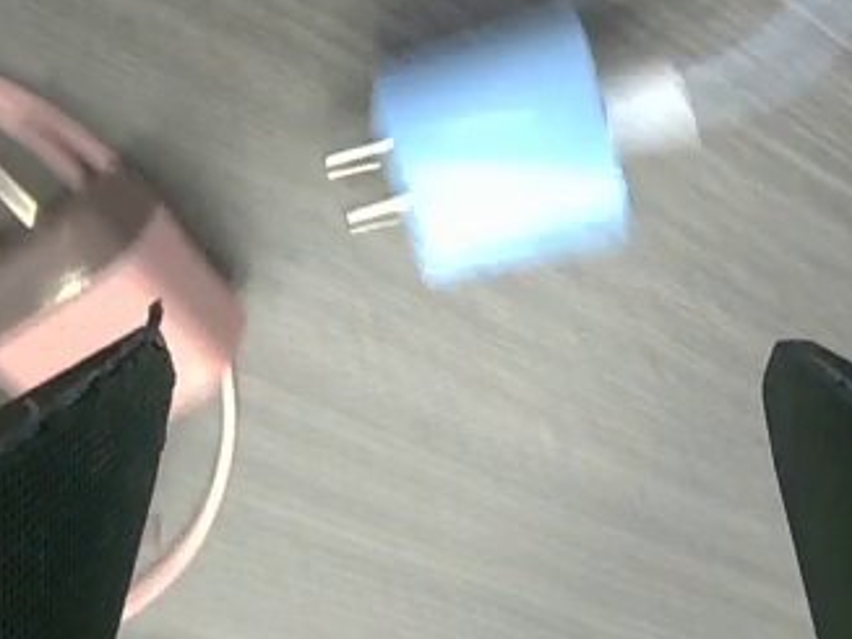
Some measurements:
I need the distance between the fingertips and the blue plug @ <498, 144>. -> 5.3 cm
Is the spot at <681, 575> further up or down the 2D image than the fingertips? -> down
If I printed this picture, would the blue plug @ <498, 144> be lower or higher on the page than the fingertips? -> higher
